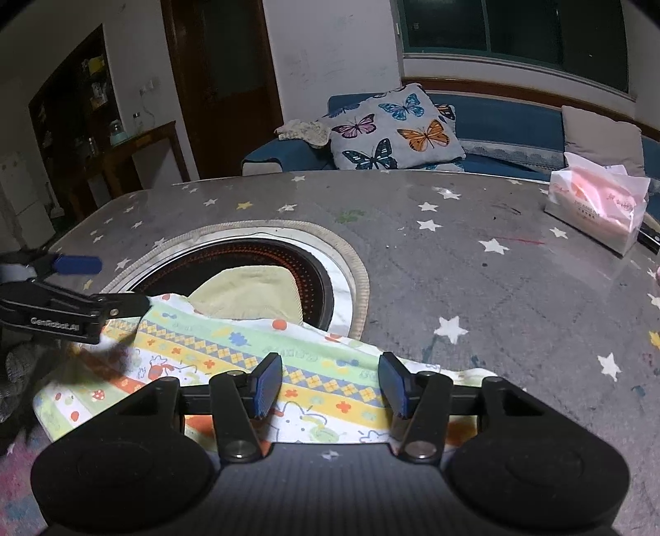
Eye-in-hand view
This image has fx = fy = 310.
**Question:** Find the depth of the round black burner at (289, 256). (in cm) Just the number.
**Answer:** 29.6

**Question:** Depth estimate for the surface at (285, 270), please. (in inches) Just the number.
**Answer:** 9.8

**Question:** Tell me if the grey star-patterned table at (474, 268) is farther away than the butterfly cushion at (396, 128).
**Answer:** Nope

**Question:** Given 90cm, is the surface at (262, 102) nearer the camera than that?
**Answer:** Nope

